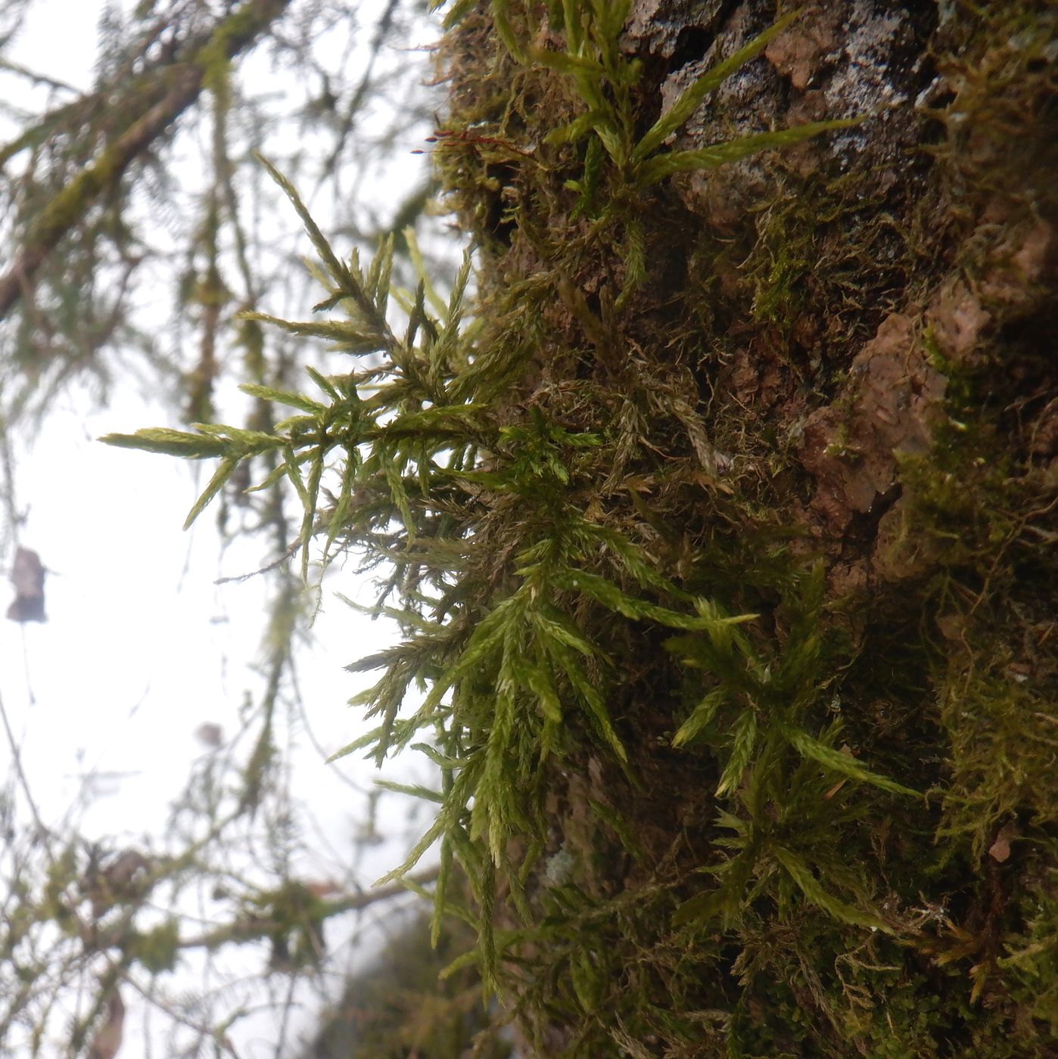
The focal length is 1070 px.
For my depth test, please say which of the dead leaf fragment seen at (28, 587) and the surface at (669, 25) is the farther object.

The dead leaf fragment seen at (28, 587) is the farther one.

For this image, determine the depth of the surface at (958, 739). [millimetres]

It's roughly 228 millimetres from the lens.

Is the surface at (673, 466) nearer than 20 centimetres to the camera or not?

No

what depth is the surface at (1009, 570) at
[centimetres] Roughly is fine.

Estimated at 22 centimetres.

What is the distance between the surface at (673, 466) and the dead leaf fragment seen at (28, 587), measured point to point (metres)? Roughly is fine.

About 0.34 metres apart.

